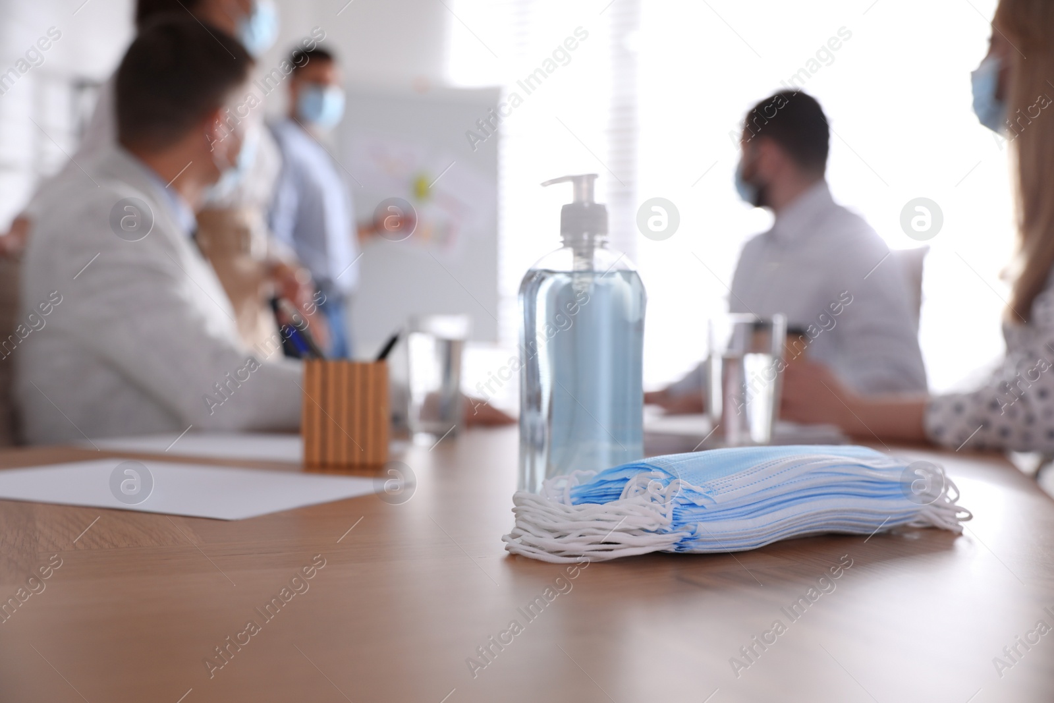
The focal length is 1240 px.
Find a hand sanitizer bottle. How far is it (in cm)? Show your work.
Location: (580, 351)
Endpoints: (570, 471), (589, 174)
Apparent size = √((589 - 570)² + (471 - 174)²) = 298 px
Physical size ≈ 16.5 cm
Depth = focal length × physical size / apparent size = 1240 × 16.5 / 298 = 68.7 cm
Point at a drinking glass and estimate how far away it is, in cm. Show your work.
Location: (744, 376)
Endpoints: (741, 445), (748, 314)
Apparent size = √((748 - 741)² + (445 - 314)²) = 131 px
Physical size ≈ 10.6 cm
Depth = focal length × physical size / apparent size = 1240 × 10.6 / 131 = 100.3 cm
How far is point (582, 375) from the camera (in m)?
0.685
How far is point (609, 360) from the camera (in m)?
0.687
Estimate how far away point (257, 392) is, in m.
1.089
